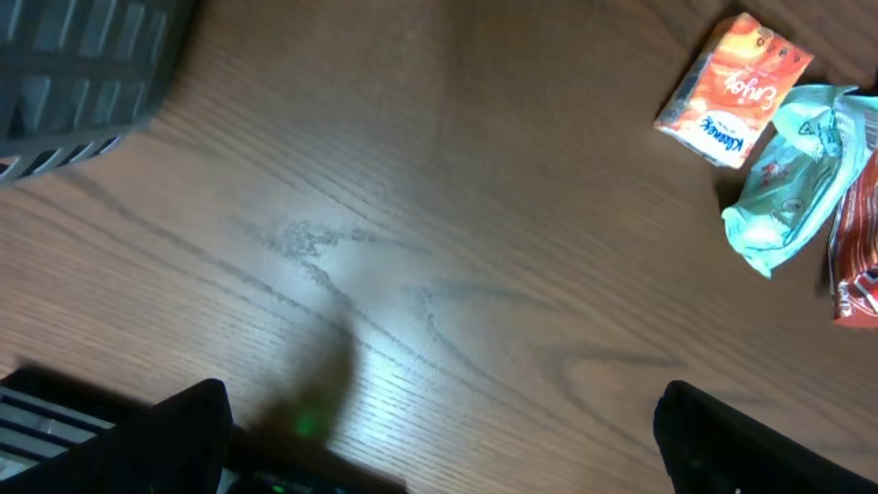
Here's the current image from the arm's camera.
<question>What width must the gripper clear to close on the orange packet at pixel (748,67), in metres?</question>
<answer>0.054 m.</answer>
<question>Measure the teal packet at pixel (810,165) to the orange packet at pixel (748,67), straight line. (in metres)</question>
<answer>0.074 m.</answer>
